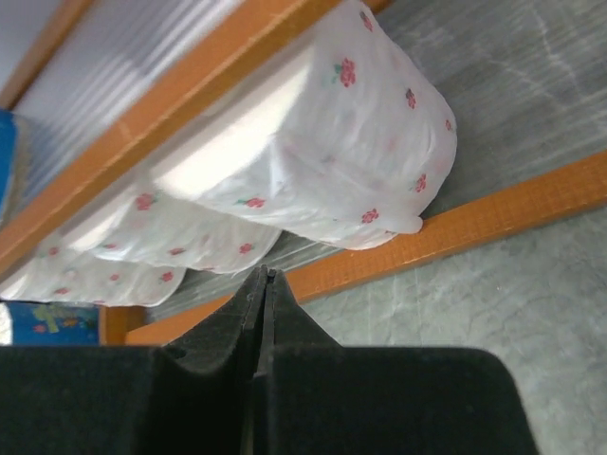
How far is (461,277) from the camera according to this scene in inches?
8.89

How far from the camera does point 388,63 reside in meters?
0.169

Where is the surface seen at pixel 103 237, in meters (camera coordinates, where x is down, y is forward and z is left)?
(0.005, 0.208, 0.104)

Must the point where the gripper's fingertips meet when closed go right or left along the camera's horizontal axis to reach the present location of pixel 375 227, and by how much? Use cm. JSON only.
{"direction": "right", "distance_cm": 4.8}

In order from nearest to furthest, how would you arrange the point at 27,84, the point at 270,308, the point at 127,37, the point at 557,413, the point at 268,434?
the point at 268,434 → the point at 270,308 → the point at 557,413 → the point at 127,37 → the point at 27,84

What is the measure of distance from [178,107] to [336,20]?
2.42 inches

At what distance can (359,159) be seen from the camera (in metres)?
0.170

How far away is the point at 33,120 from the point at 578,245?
0.320m

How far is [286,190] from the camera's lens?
0.519 ft

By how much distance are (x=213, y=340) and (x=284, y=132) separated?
0.083 meters

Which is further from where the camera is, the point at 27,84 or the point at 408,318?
the point at 27,84

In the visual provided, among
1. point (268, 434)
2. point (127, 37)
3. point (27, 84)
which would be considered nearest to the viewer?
point (268, 434)

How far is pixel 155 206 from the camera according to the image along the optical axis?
208 mm

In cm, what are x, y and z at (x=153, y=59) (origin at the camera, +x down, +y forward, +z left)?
(-8.2, 19.7, 7.4)

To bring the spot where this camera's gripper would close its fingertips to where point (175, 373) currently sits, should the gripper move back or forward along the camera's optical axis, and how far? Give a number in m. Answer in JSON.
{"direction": "back", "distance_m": 0.109}

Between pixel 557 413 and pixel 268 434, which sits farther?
pixel 557 413

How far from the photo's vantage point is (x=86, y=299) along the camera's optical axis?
0.996 feet

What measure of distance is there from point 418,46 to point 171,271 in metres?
0.244

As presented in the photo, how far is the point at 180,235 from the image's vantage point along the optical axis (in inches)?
9.14

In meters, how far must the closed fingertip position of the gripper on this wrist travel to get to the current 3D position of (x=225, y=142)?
0.053

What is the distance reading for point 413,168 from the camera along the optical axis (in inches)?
7.60

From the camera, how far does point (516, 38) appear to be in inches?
9.02

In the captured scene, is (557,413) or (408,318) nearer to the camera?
(557,413)

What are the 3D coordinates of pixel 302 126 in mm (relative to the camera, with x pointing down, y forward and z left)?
(-35, 144, 1)

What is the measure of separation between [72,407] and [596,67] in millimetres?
252

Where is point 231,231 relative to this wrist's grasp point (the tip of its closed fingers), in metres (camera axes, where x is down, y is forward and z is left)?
(-0.015, 0.105, 0.031)

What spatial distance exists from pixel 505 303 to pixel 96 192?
7.95 inches
